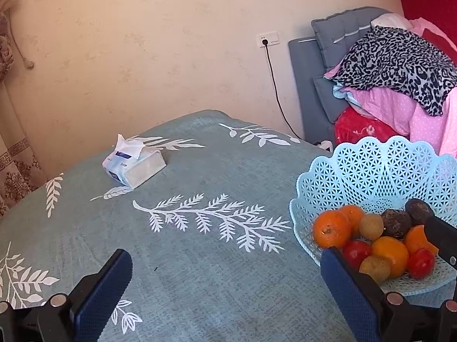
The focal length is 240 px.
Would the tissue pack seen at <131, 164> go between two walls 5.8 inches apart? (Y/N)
Y
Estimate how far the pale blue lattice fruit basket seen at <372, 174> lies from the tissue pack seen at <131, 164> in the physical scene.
About 15.9 inches
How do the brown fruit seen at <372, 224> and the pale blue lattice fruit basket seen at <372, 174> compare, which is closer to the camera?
The brown fruit
